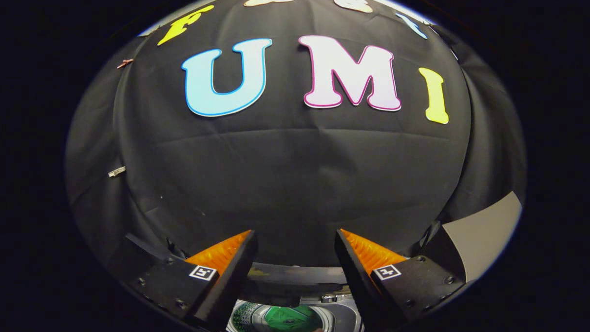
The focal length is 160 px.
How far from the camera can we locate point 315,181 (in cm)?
52.1

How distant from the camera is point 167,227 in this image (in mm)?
609

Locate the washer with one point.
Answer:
(340, 319)

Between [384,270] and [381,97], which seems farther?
[381,97]

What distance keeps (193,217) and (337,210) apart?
24.44 inches

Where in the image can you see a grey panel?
[489, 230]

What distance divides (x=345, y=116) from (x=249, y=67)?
345 millimetres

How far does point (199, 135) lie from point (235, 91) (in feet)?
0.646

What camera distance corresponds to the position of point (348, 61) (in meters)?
0.376

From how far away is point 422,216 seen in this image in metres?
0.626

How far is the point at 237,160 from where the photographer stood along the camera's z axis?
48.9 cm

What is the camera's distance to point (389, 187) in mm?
543

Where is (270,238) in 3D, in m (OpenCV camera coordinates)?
(-0.106, 0.351, 0.612)

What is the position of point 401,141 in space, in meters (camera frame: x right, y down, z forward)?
(0.386, -0.109, 0.481)

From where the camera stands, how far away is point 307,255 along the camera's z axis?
670 millimetres

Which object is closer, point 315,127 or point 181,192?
point 315,127

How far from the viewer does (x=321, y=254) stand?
673 mm

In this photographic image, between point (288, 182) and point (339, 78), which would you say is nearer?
point (339, 78)

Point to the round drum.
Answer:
[248, 319]

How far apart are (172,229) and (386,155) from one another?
1095mm

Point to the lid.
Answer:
(294,276)
